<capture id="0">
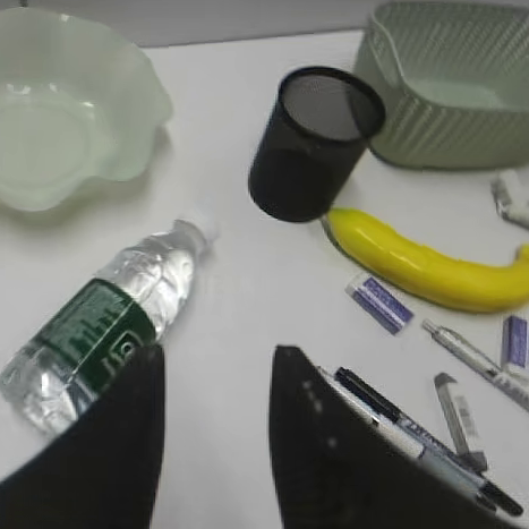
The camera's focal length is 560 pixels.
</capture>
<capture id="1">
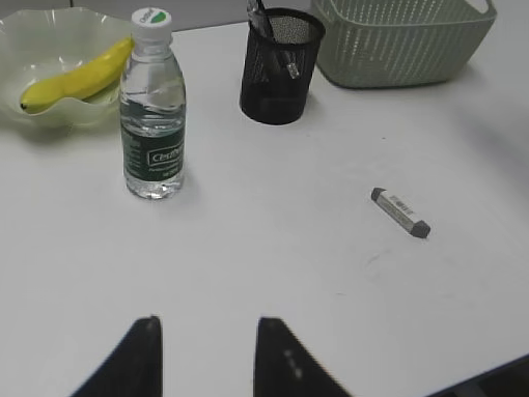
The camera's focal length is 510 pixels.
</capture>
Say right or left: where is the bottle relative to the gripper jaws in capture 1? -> Left.
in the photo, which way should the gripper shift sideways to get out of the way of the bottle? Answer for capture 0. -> Right.
